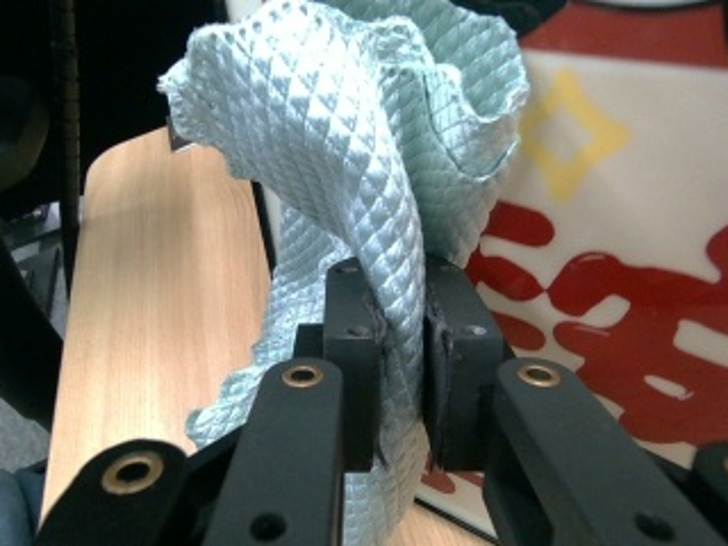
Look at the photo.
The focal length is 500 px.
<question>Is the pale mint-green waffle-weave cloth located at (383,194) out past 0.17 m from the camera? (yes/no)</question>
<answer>No</answer>
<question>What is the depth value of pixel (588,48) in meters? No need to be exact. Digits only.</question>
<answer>0.07</answer>
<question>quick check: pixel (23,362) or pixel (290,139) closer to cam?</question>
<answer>pixel (290,139)</answer>
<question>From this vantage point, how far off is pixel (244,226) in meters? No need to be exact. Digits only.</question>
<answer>0.28</answer>
